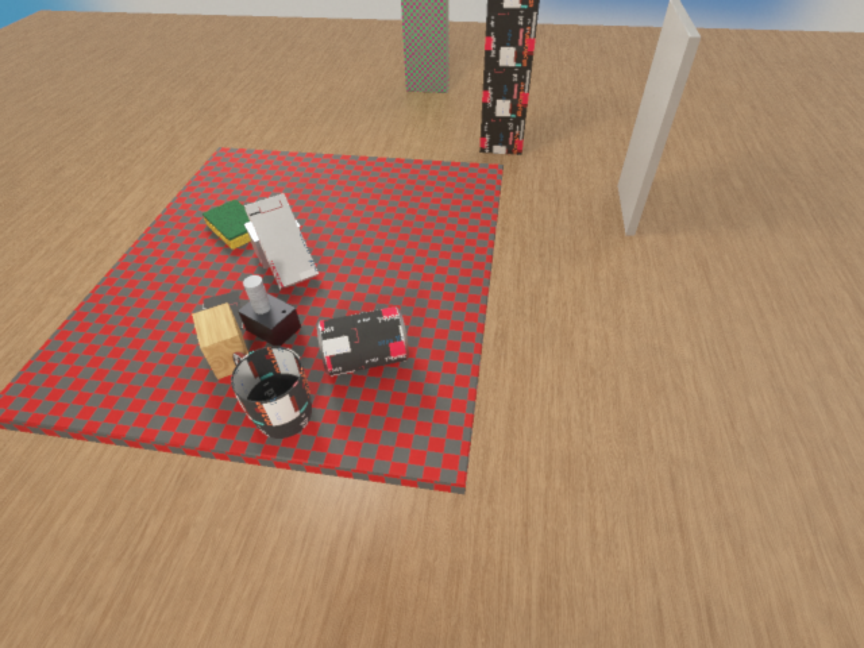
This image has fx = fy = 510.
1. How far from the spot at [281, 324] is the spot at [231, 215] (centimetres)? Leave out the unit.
31.3
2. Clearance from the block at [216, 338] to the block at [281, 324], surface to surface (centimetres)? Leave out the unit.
0.9
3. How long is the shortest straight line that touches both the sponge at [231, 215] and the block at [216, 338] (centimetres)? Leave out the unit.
20.7
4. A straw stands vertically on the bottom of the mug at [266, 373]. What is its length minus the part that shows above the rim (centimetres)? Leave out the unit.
8.1
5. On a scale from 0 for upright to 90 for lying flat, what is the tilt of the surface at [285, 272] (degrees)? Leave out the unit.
47
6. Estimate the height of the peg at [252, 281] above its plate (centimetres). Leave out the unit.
5.0
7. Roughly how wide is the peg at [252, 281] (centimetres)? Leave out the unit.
2.4
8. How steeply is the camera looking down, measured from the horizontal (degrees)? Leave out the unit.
47
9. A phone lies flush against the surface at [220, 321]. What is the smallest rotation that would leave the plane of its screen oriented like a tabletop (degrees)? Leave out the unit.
0
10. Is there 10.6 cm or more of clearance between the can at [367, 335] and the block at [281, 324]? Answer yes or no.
no
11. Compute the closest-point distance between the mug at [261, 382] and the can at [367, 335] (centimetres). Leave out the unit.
2.9
